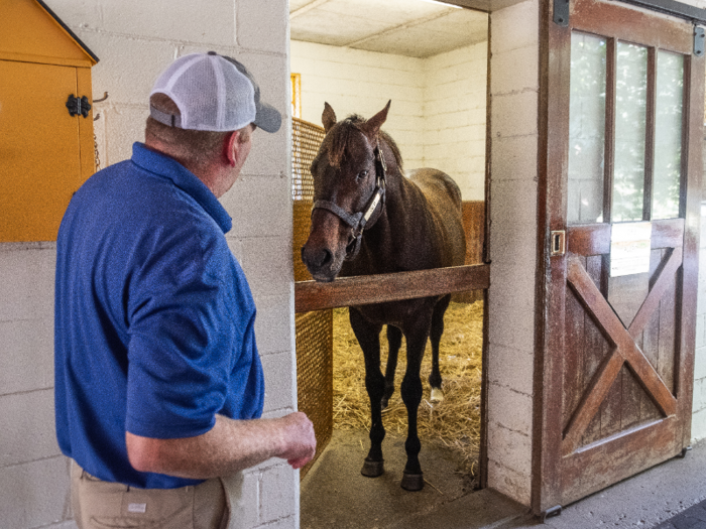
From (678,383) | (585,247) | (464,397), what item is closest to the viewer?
(585,247)

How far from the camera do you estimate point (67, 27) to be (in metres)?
1.30

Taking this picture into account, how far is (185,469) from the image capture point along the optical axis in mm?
805

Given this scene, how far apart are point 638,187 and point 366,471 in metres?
1.98

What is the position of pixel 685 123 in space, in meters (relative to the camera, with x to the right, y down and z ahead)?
(1.72, -0.73, 2.84)

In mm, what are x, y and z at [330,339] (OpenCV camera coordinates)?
(-136, 446, 3271)

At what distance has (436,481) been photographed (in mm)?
2795

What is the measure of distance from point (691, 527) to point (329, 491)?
5.24 ft

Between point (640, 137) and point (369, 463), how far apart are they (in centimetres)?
213

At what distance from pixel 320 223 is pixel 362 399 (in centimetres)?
206

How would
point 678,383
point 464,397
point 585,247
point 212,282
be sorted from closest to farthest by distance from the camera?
1. point 212,282
2. point 585,247
3. point 678,383
4. point 464,397

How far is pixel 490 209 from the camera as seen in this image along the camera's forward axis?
2549mm

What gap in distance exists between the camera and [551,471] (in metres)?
2.43

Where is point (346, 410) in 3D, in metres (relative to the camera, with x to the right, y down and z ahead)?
(-0.04, 0.96, 3.61)

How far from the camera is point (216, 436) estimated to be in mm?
833

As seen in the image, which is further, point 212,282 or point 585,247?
point 585,247

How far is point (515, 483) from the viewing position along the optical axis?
8.30ft

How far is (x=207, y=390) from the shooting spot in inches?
31.7

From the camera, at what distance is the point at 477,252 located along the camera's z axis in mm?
6547

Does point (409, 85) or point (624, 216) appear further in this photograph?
point (409, 85)

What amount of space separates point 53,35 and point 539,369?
6.98 ft

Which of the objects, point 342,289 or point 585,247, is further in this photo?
point 585,247

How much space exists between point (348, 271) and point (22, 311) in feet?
5.64
